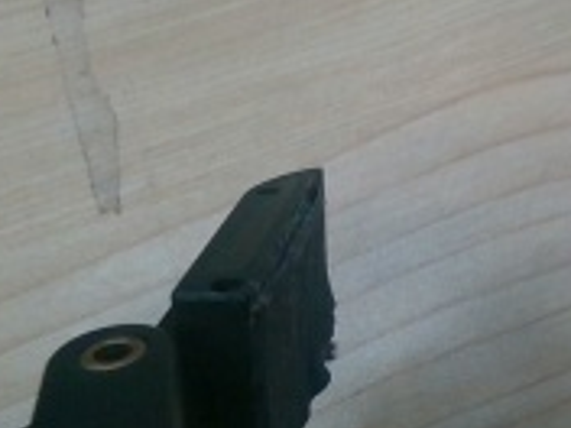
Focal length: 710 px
Input: I need to know: is the spot at pixel <154, 235> over 7 cm from the camera? Reply YES or NO.
Output: YES
Input: For this image, determine the depth of the spot at pixel <459, 361>. A rough figure will do.
Output: 12 cm
Input: Check whether the distance from the camera to the spot at pixel <533, 270> is below 5.3 cm. Reply YES or NO.
Output: NO
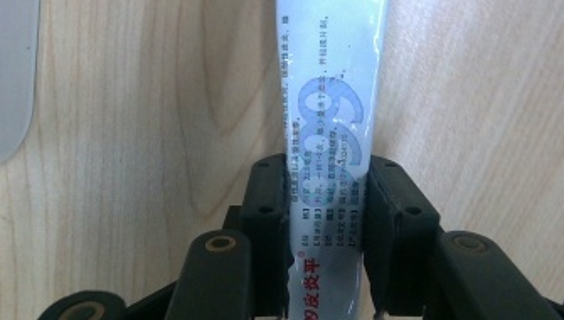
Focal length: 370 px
Input: I need to know: is the spot at pixel <487, 133> over 5 cm from the camera? Reply YES or NO.
Output: YES
Input: For this image, determine the depth of the spot at pixel <303, 98>. A rough figure will do.
Output: 8 cm
Input: Check whether the distance from the camera to the spot at pixel <372, 169> is below 13 cm. Reply YES or NO.
Output: YES
